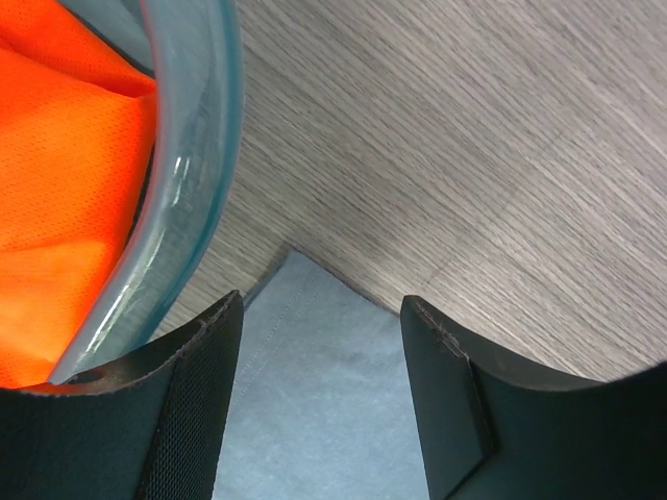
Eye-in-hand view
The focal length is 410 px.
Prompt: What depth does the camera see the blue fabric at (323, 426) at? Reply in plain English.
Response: In camera coordinates, the blue fabric at (323, 426) has a depth of 199 millimetres.

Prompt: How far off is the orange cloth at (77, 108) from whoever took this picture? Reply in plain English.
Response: Relative to the camera, the orange cloth at (77, 108) sits at a depth of 113 millimetres.

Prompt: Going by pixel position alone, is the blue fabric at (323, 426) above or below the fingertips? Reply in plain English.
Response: The blue fabric at (323, 426) appears below the fingertips in the image.

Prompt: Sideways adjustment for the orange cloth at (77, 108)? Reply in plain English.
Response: The horizontal offset in the image from the tool tip to the orange cloth at (77, 108) is 68 millimetres to the left.

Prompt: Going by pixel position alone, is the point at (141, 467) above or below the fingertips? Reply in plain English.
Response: The point at (141, 467) appears below the fingertips in the 2D image.

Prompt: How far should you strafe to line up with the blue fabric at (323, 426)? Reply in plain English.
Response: Centering the tool tip on the blue fabric at (323, 426) calls for a sideways translation of 2 millimetres to the left.

